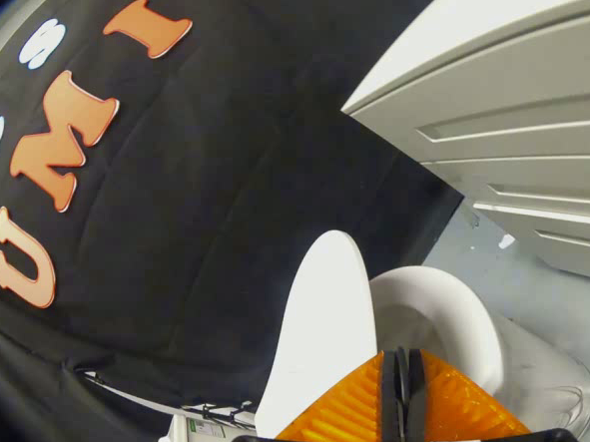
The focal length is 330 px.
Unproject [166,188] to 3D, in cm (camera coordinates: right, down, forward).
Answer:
(-40.2, -11.1, 94.6)

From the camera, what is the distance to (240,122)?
0.933 meters

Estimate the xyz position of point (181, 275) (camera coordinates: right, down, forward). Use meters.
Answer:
(-0.388, 0.197, 1.030)

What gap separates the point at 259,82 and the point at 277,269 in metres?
0.681

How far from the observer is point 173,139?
35.88 inches

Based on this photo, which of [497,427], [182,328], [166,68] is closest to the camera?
[497,427]

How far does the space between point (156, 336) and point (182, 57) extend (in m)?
1.054

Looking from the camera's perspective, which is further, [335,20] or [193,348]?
[193,348]

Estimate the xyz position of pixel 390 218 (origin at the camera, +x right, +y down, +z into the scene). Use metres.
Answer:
(0.336, -0.013, 1.120)

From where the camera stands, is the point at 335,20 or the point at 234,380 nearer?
the point at 335,20

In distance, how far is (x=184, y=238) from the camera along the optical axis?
100.0 centimetres

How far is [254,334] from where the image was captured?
1.148m

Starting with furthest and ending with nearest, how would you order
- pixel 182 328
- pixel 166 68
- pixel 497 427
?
pixel 182 328, pixel 166 68, pixel 497 427

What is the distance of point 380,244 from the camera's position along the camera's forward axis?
3.772ft

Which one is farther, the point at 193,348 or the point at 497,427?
the point at 193,348

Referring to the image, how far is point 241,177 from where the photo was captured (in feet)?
3.220

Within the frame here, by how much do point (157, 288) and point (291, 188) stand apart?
1.950ft

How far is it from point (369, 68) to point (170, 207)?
2.590ft

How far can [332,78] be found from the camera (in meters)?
0.931

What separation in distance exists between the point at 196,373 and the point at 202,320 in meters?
0.314

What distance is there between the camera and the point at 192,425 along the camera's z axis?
18.09 inches

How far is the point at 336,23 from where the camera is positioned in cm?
86.8

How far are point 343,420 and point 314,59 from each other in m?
1.038
